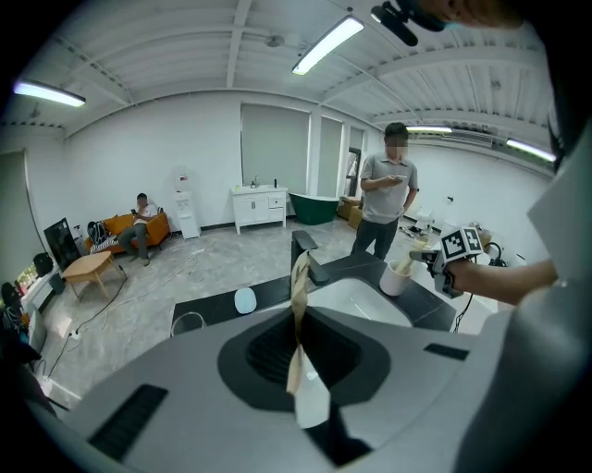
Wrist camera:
The camera's distance to the surface at (258, 127) is greater than its distance to the surface at (278, 289) by 189.6 centimetres.
From the viewpoint of this photo, the surface at (350, 296) is 48.2 centimetres away.
The straight-line distance between the surface at (376, 169) and the surface at (263, 165) is 240.4 centimetres.
Seen from the camera, the surface at (350, 309) lies at a depth of 45.1 centimetres.
Of the surface at (332, 243) and the surface at (376, 169), the lower depth value goes to the surface at (376, 169).
